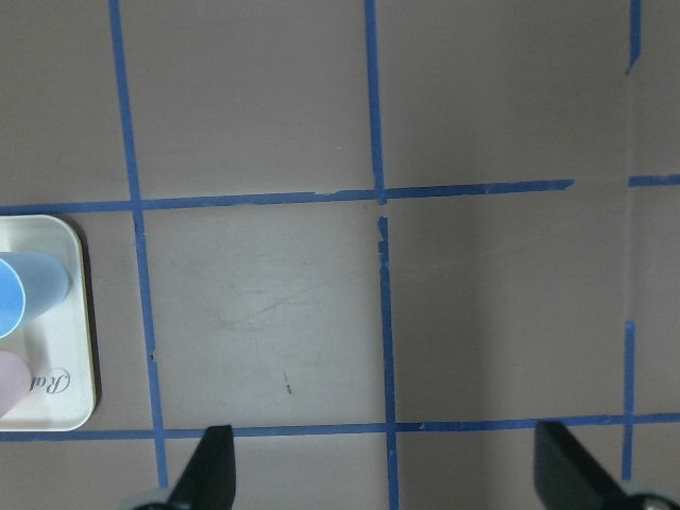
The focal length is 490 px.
Which direction and how far sideways to align the fingertips with the cup near <34, 276>?
=> left by 0.280 m
So how far away from us is the cup near <34, 276> in this picture?
=> approx. 0.424 m
